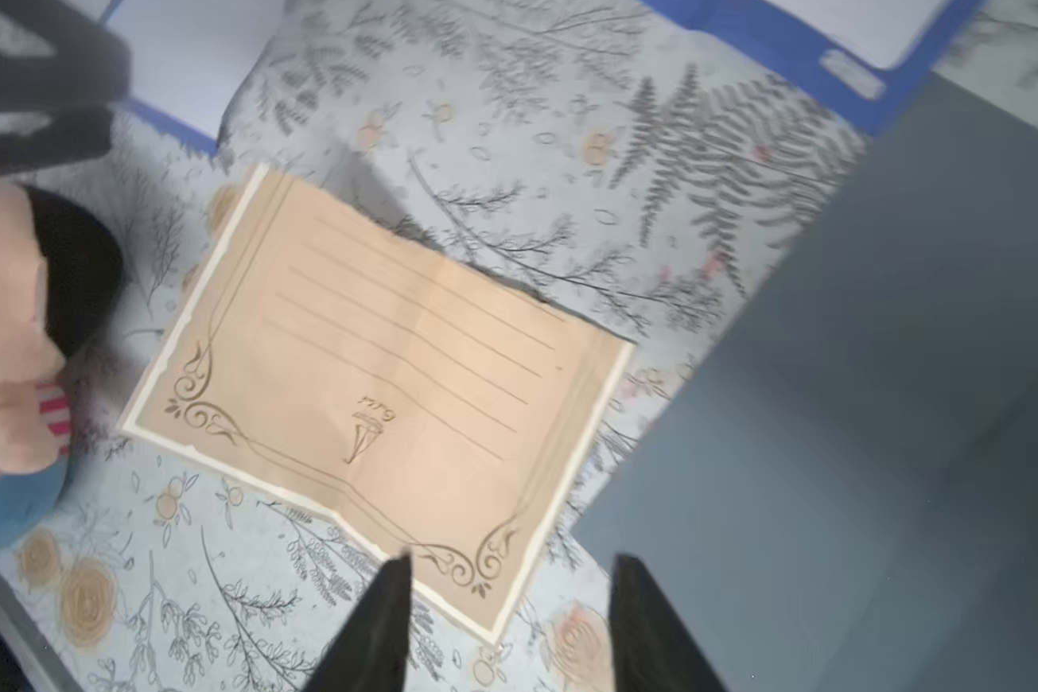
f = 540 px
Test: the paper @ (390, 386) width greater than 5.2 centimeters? Yes
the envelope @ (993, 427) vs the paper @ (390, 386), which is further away The paper
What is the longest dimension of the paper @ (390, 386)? 181 millimeters
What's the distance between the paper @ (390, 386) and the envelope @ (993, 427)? 233 millimeters
